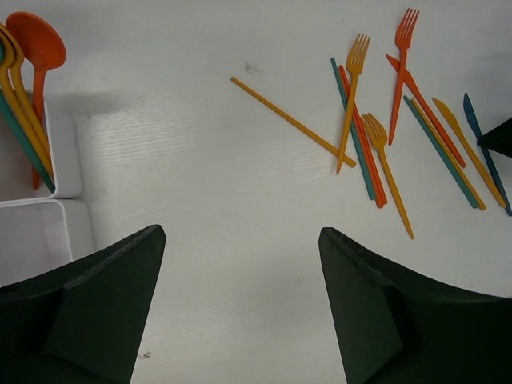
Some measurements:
Input: On which side, left or right, of the fingers is the red fork at 400,72? Answer in JSON.
Output: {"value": "right"}
Input: How far left/right must the TCP travel to sit in line with the orange spoon at 36,44 in centimetres? Answer in JSON. Use signs: + is left.
Output: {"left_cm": 16.1}
Input: The orange spoon at 36,44 — how far ahead of the fingertips along the approach axis in centimetres? Answer in JSON.
Output: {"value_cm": 15.7}
Input: Euclidean distance, fingertips → the white compartment box at 70,160 in centimetres? Answer in JSON.
Output: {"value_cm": 24.8}
Input: how far sideways is the lone orange stick at 292,120 from the tool tip
(in centimetres) Answer in JSON. Use signs: + is left.
Output: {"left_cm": -5.2}
Input: Determine the axial distance between the fingertips and the lone orange stick at 292,120. (in centimetres) Answer in JSON.
Output: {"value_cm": 23.2}
Input: Would the hand remain short of the red fork at 400,72 following a 60 cm forward move along its axis? Answer in JSON.
Output: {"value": false}
